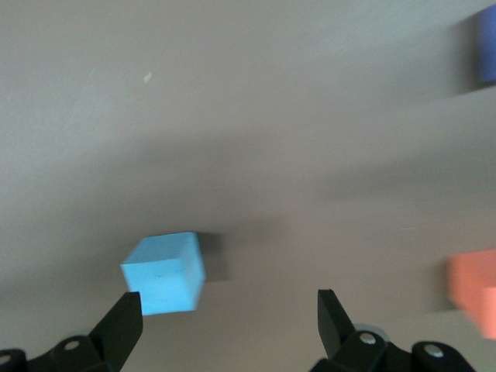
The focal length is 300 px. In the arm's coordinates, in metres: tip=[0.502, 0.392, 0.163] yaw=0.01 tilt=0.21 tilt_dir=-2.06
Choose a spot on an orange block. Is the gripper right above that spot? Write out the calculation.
Orange block: at (473, 269)
Where the gripper would land: (253, 197)
Error right in the picture ≈ 0.228 m
Error up in the picture ≈ -0.067 m
Picture right, in the arm's axes = (cos(yaw), sin(yaw)) = (cos(0.01), sin(0.01)) = (1.000, 0.010)
Picture up, in the arm's axes = (-sin(yaw), cos(yaw)) = (-0.010, 1.000)
Move = error right · picture right + error up · picture up = 0.228 · (1.000, 0.010) + (-0.067) · (-0.010, 1.000) = (0.229, -0.065) m
Target = tip + move = (0.502, 0.392) + (0.229, -0.065) = (0.731, 0.327) m
Length of the move = √(0.229² + (-0.065)²) = 0.238 m
Lined up (within 0.02 m)? 0.238 ≥ 0.02, so no
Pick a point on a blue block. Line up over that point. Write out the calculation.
Blue block: at (163, 269)
Where the gripper would land: (253, 197)
Error right in the picture ≈ -0.078 m
Error up in the picture ≈ -0.046 m
Picture right, in the arm's axes = (cos(yaw), sin(yaw)) = (cos(0.01), sin(0.01)) = (1.000, 0.010)
Picture up, in the arm's axes = (-sin(yaw), cos(yaw)) = (-0.010, 1.000)
Move = error right · picture right + error up · picture up = -0.078 · (1.000, 0.010) + (-0.046) · (-0.010, 1.000) = (-0.078, -0.047) m
Target = tip + move = (0.502, 0.392) + (-0.078, -0.047) = (0.424, 0.345) m
Length of the move = √((-0.078)² + (-0.047)²) = 0.091 m
Lined up to begin with (within 0.02 m)? 0.091 ≥ 0.02, so no
